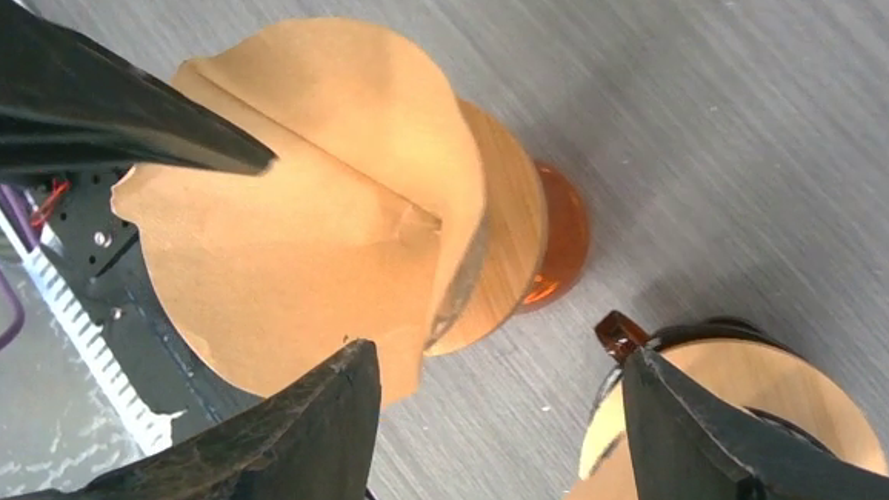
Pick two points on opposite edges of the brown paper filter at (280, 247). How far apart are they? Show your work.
Physical span ≈ 10.5 cm
Opposite edges: (227, 380), (370, 23)
Span in the image = √((370 - 227)² + (380 - 23)²) = 385 px
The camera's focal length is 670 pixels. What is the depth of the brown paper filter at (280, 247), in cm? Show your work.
Depth = focal length × physical span / span in the image = 670 × 10.5 / 385 = 18.3 cm
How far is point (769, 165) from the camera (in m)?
0.34
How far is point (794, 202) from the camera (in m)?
0.34
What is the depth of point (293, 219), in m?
0.20
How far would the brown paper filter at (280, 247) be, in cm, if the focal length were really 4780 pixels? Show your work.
Depth = focal length × physical span / span in the image = 4780 × 10.5 / 385 = 130.4 cm
